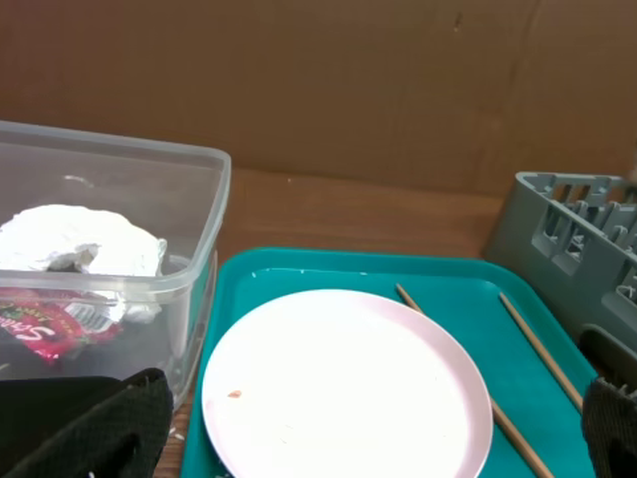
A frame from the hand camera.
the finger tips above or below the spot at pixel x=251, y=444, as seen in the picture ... above
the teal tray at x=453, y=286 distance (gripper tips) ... 351 mm
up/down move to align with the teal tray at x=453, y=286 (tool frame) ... 162 mm down
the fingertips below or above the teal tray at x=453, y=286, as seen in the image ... below
